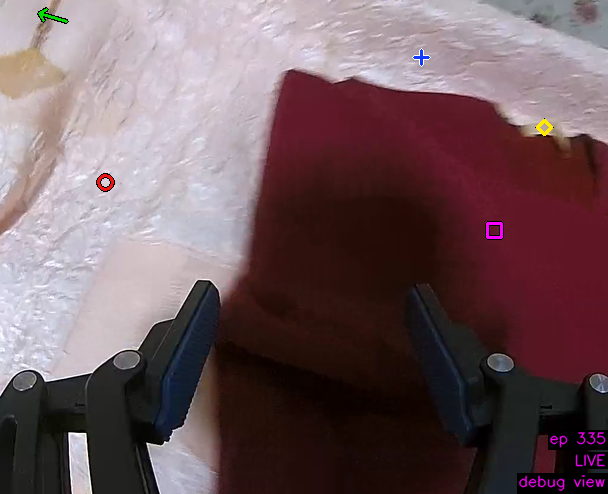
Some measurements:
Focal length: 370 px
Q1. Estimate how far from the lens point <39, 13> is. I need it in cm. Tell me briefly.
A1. About 18.2 cm.

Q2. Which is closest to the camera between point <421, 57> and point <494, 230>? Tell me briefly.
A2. Point <494, 230> is in front.

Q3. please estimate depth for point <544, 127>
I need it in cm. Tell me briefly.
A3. Somewhere near 23.3 cm.

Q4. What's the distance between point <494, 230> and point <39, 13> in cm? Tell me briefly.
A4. Approximately 33.4 cm.

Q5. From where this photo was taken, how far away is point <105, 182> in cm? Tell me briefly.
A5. Around 19.6 cm.

